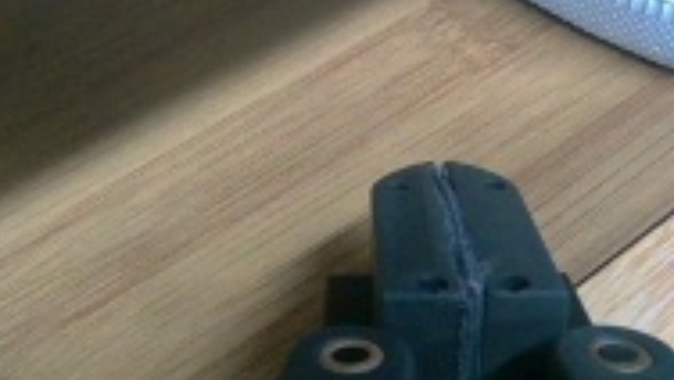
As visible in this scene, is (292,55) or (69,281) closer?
(69,281)

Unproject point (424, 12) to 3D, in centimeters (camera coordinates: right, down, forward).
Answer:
(1.7, -3.3, 14.7)

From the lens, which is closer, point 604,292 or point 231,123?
point 604,292

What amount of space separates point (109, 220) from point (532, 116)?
0.071 metres

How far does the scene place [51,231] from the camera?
12.4cm

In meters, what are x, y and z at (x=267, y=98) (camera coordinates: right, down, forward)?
(-0.012, -0.016, 0.137)

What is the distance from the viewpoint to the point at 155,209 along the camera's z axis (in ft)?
0.410

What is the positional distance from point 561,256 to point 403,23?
2.24 inches

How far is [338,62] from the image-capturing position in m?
0.141

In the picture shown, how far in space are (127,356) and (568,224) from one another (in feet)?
0.218

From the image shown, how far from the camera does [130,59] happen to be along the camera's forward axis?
0.146 m

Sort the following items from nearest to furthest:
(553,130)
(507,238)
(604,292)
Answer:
1. (507,238)
2. (604,292)
3. (553,130)

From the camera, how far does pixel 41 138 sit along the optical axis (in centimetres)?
13.7

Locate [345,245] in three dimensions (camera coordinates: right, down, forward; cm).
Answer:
(0.1, 0.8, 11.8)

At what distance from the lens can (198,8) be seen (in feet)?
0.501

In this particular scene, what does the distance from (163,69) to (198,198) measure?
0.031m

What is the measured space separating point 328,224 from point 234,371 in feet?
0.088

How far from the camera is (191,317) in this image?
11.3cm

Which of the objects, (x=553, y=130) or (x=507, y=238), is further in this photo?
(x=553, y=130)

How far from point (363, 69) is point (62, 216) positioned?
0.185ft

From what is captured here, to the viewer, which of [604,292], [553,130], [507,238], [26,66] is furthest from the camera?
[26,66]

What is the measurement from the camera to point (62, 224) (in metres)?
0.125

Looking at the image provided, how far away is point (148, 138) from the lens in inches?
5.29
